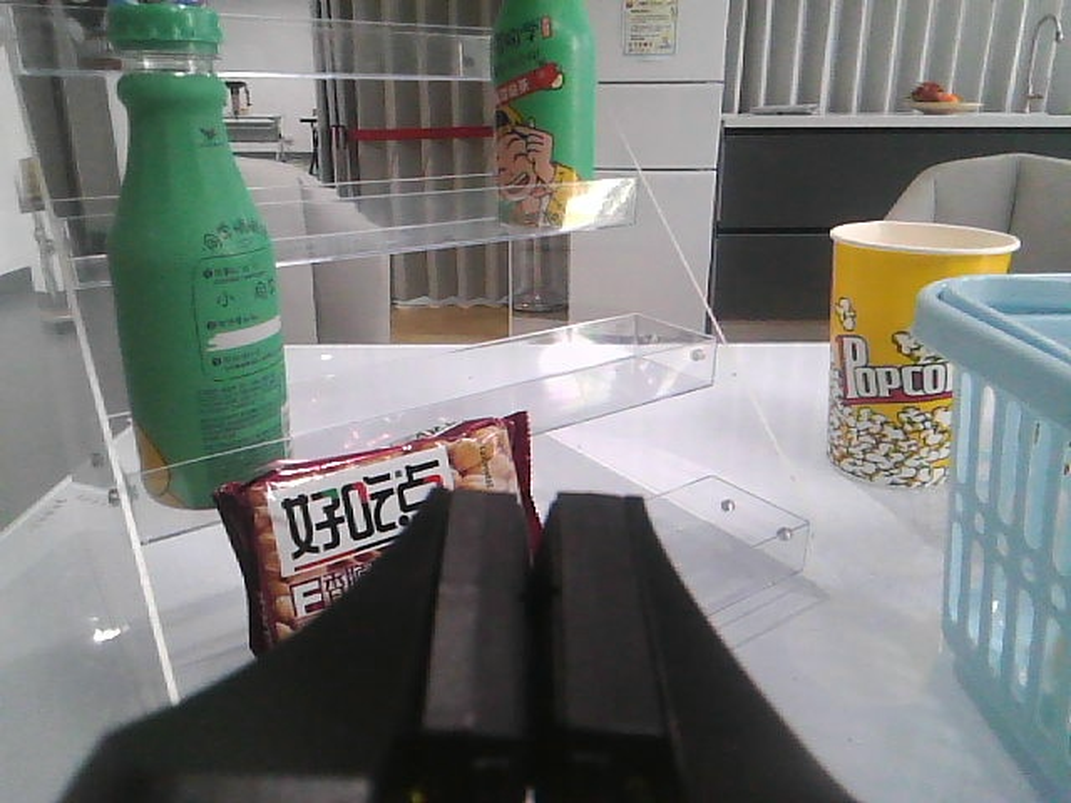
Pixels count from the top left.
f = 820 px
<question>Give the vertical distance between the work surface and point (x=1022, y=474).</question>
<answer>0.130 meters</answer>
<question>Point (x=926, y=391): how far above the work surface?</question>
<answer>0.080 meters</answer>
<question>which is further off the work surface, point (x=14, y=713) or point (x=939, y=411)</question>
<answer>point (x=939, y=411)</answer>
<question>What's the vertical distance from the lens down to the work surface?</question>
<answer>0.273 meters</answer>
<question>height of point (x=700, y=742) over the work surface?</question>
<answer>0.222 meters</answer>
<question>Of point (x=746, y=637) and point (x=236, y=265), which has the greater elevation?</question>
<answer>point (x=236, y=265)</answer>
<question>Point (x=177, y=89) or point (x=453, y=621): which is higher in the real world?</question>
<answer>point (x=177, y=89)</answer>
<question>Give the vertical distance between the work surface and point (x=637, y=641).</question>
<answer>0.222 meters</answer>
